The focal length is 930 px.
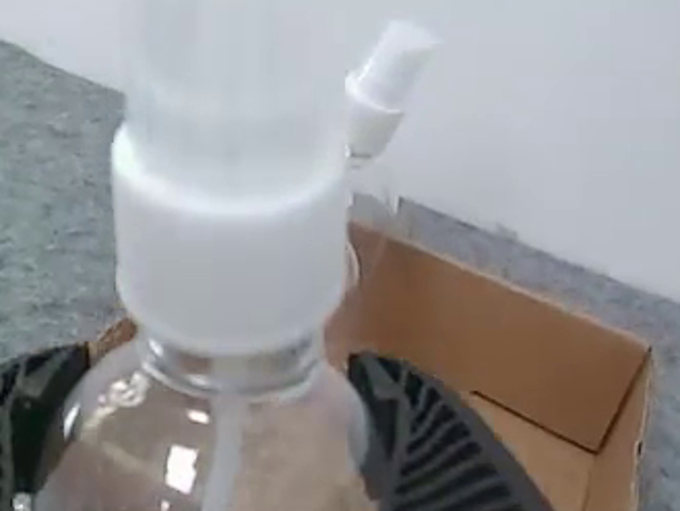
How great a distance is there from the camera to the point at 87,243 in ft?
1.356

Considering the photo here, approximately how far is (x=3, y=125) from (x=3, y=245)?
4.38 inches

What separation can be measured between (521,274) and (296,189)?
0.417m

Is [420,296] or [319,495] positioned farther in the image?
[420,296]

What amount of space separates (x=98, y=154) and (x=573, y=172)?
24.8cm

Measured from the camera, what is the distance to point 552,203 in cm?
50.7

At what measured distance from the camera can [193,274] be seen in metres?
0.093

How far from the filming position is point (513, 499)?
0.097m

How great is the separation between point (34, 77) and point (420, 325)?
11.34 inches

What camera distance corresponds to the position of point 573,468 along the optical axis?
378 millimetres

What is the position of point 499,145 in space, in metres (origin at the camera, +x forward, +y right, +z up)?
(0.499, 0.083, 0.058)

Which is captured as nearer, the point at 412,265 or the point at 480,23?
the point at 412,265

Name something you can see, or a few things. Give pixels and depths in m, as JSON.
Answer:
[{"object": "capped bottle", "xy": [224, 236], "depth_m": 0.090}]

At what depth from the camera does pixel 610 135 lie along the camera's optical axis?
1.577 feet

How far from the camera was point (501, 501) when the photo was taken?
0.098 metres

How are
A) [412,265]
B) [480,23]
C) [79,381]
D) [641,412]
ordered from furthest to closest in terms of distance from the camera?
1. [480,23]
2. [412,265]
3. [641,412]
4. [79,381]

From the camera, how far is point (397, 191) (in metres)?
0.526

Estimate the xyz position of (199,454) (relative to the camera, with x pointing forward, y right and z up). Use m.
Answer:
(0.098, -0.015, -0.021)
